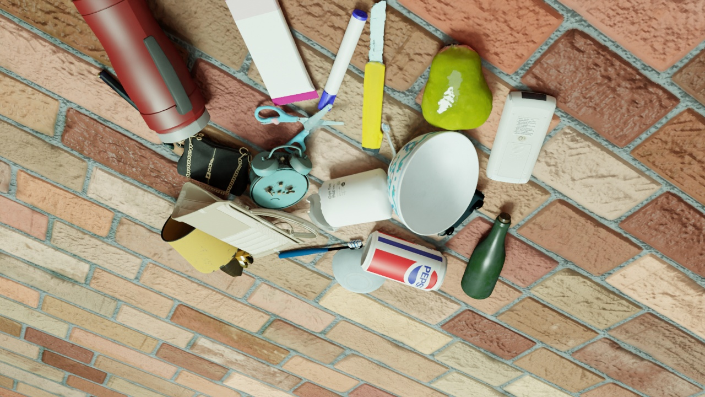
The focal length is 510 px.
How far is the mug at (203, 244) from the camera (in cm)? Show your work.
Edges: (163, 226), (235, 261)
Real size across the line of sight ≈ 13.8 cm
Size in the image = sqrt((235 - 163)^2 + (261 - 226)^2) = 80 px
Distance from the camera = focal length * real size / size in the image = 510 * 13.8 / 80 = 88.0 cm
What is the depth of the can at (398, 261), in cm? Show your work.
Edges: (363, 248), (444, 275)
Real size across the line of sight ≈ 14.3 cm
Size in the image = sqrt((444 - 363)^2 + (275 - 248)^2) = 85 px
Distance from the camera = focal length * real size / size in the image = 510 * 14.3 / 85 = 85.8 cm
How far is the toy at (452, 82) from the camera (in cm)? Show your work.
Edges: (456, 44), (456, 130)
Real size across the line of sight ≈ 10.6 cm
Size in the image = 130 - 44 = 86 px
Distance from the camera = focal length * real size / size in the image = 510 * 10.6 / 86 = 62.9 cm
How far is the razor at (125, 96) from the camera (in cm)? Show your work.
Edges: (100, 71), (174, 146)
Real size across the line of sight ≈ 15.4 cm
Size in the image = sqrt((174 - 100)^2 + (146 - 71)^2) = 105 px
Distance from the camera = focal length * real size / size in the image = 510 * 15.4 / 105 = 74.8 cm
